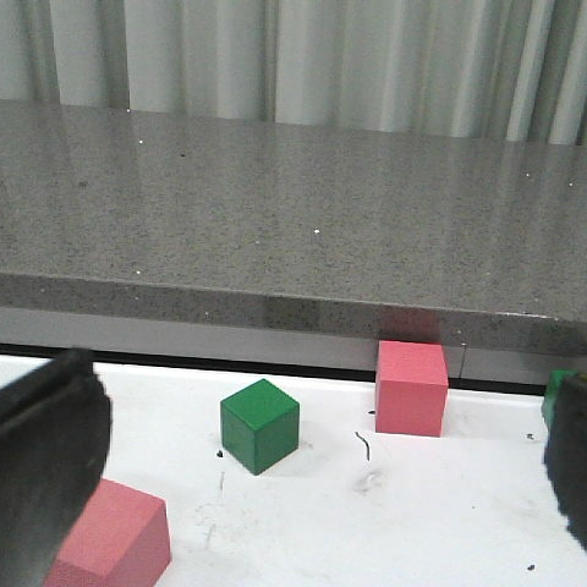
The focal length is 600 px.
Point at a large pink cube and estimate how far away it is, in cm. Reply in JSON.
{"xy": [411, 382], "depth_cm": 51.3}
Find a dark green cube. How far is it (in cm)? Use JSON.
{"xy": [259, 416], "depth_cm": 47.9}
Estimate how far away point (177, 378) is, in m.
0.590
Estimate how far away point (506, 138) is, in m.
1.128
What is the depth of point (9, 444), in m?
0.070
